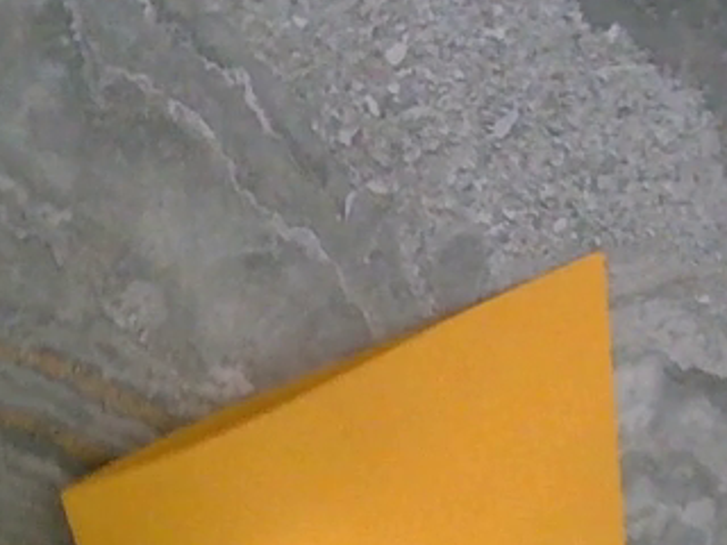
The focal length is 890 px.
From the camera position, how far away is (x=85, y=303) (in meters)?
0.098

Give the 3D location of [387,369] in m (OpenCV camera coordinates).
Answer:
(0.003, 0.014, 0.124)

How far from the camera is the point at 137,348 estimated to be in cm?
10.2

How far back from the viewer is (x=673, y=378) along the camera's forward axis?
0.562ft

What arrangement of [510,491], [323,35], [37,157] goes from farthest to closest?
[510,491] > [323,35] > [37,157]

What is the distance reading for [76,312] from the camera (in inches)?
3.83

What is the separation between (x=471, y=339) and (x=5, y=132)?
0.071 metres

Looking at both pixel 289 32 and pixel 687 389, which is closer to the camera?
pixel 289 32

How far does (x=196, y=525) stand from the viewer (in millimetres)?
105

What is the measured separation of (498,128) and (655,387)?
0.215ft

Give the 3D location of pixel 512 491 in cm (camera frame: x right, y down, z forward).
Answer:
(2.5, 3.6, 14.4)

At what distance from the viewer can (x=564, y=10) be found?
14.2 cm

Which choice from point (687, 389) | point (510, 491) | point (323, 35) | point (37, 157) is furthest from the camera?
point (687, 389)

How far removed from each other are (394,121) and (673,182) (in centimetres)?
6.8

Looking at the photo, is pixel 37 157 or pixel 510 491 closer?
pixel 37 157

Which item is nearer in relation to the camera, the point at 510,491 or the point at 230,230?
the point at 230,230

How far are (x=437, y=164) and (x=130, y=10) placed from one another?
0.155 feet

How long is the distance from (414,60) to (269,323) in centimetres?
4.1

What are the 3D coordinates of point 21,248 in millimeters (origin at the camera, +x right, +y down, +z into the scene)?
(-35, -2, 93)

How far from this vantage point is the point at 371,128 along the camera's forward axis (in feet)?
0.394

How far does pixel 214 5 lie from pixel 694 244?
10.7cm

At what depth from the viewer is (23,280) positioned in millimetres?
94

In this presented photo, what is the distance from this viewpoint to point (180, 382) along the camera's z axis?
10.5 centimetres
